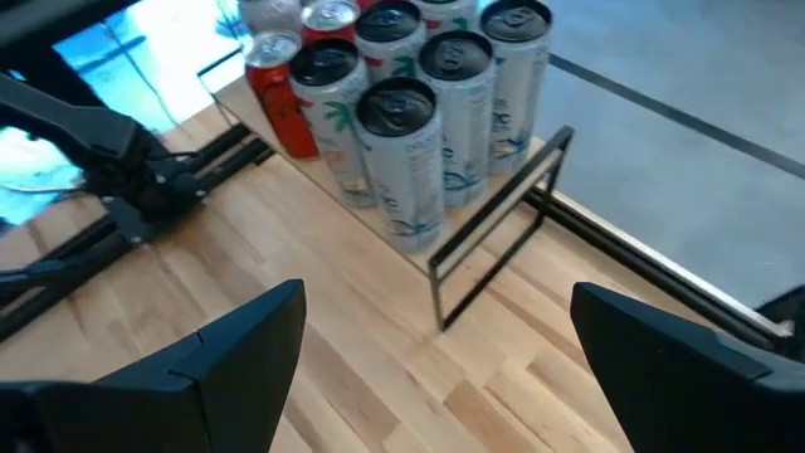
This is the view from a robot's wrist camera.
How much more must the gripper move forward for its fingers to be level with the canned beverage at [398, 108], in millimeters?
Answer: It's 178 millimeters.
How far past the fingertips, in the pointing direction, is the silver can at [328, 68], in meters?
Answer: 0.221 meters forward.
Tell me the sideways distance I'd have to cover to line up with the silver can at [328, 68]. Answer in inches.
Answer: About 2.8 inches to the left, I think.
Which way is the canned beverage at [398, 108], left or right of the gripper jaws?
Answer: Left, as far as I can tell.
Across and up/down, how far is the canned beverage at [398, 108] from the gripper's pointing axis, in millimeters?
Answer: It's 19 millimeters to the left and 34 millimeters up in the gripper's frame.
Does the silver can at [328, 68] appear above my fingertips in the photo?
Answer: Yes.
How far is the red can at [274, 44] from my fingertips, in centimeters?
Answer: I estimate 35.2 centimeters.
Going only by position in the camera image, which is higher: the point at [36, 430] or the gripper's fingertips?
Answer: The gripper's fingertips are higher in the camera image.
